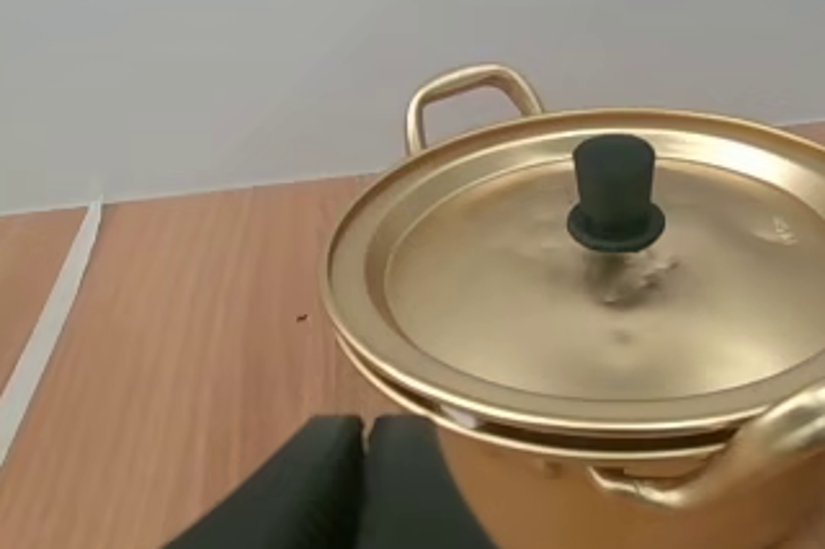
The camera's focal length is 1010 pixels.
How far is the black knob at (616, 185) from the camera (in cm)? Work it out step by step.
Real size ≈ 3.2 cm
Opposite edges: (616, 135), (616, 251)
Size in the image = 251 − 135 = 116 px
Distance = focal length × real size ÷ size in the image = 1010 × 3.2 ÷ 116 = 27.9 cm
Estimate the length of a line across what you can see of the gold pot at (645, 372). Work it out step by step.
Real size ≈ 18.7 cm
Opposite edges: (434, 82), (816, 502)
Size in the image = √((816 − 434)² + (502 − 82)²) = 568 px
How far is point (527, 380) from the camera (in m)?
0.242
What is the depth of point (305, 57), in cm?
46.0
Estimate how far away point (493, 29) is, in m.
0.462
